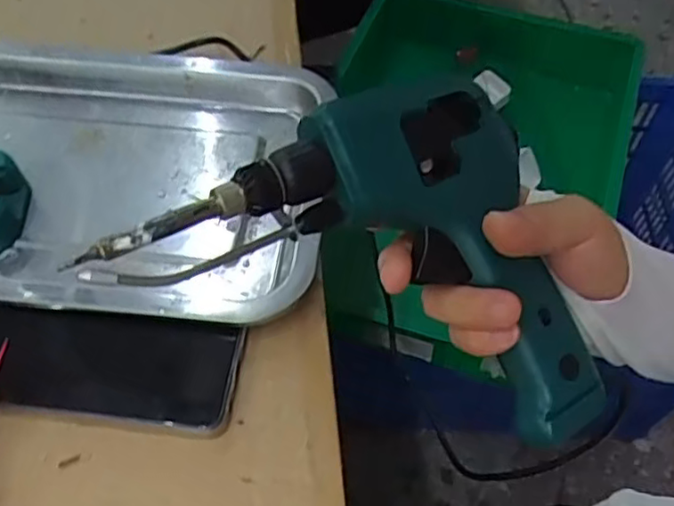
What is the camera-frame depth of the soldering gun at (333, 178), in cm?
28.0
